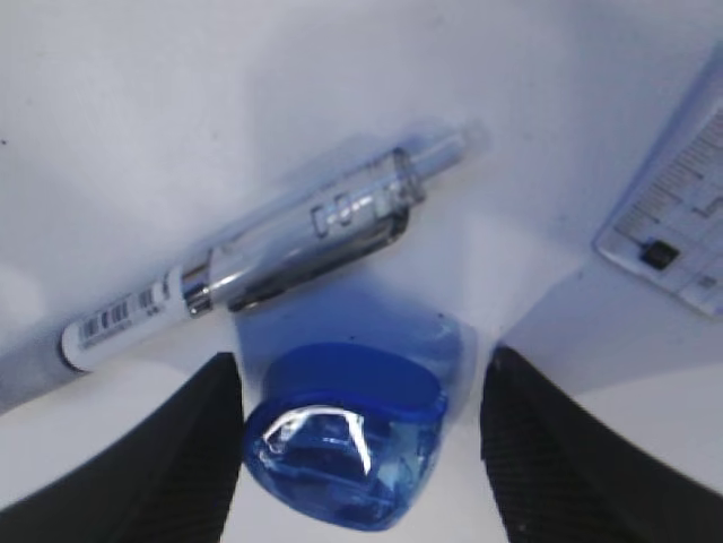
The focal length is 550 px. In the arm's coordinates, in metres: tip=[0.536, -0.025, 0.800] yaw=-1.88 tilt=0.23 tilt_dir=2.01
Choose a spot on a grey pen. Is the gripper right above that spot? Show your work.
Grey pen: pixel (261, 266)
Where the gripper would land: (358, 366)
Offset right in the image ~ -0.018 m
Offset up in the image ~ 0.027 m
Image right, in the arm's axes = (cos(yaw), sin(yaw)) = (cos(-1.88), sin(-1.88)) = (-0.304, -0.953)
Image up, in the arm's axes = (-sin(yaw), cos(yaw)) = (0.953, -0.304)
Move = offset right * image right + offset up * image up = -0.018 * (-0.304, -0.953) + 0.027 * (0.953, -0.304) = (0.031, 0.009) m
Goal = tip + move = (0.536, -0.025) + (0.031, 0.009) = (0.567, -0.016) m
Distance to move = sqrt(0.031**2 + 0.009**2) = 0.032 m
Lined up (within 0.02 m)? 0.032 >= 0.02, so no
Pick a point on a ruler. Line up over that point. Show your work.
Ruler: pixel (678, 216)
Where the gripper would land: (358, 366)
Offset right in the image ~ 0.056 m
Offset up in the image ~ 0.040 m
Image right, in the arm's axes = (cos(yaw), sin(yaw)) = (cos(-1.88), sin(-1.88)) = (-0.304, -0.953)
Image up, in the arm's axes = (-sin(yaw), cos(yaw)) = (0.953, -0.304)
Move = offset right * image right + offset up * image up = 0.056 * (-0.304, -0.953) + 0.040 * (0.953, -0.304) = (0.021, -0.066) m
Goal = tip + move = (0.536, -0.025) + (0.021, -0.066) = (0.557, -0.091) m
Distance to move = sqrt(0.021**2 + (-0.066)**2) = 0.069 m
Lined up before the move (within 0.02 m)? 0.069 >= 0.02, so no
